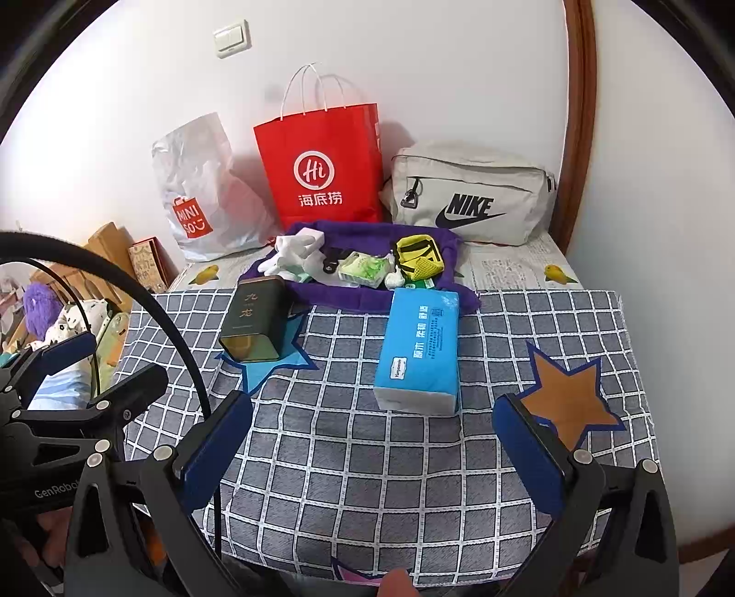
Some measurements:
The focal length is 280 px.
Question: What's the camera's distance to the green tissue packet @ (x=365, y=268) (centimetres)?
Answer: 45.7cm

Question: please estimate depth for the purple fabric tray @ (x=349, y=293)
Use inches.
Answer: 16.6in

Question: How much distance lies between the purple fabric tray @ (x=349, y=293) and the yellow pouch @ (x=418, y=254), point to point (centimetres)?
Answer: 15.4cm

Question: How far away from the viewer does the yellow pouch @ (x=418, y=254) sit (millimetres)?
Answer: 491mm

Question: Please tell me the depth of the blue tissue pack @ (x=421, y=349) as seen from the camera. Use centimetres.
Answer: 30.8cm

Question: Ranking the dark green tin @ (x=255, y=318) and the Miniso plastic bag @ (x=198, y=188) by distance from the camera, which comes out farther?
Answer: The Miniso plastic bag

